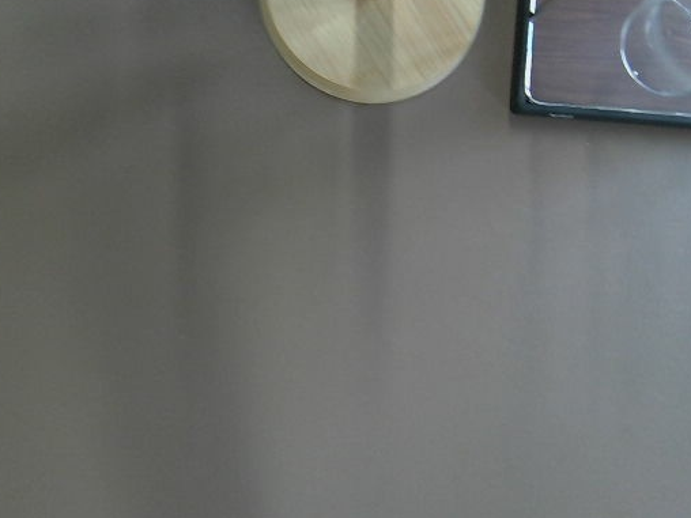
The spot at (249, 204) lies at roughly 42.3 cm from the camera.
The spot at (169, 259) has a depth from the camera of 42.0 cm.
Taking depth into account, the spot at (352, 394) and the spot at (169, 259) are 15.3 cm apart.
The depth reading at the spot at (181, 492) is 41.7 cm.
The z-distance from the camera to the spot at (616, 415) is 43.6 cm.
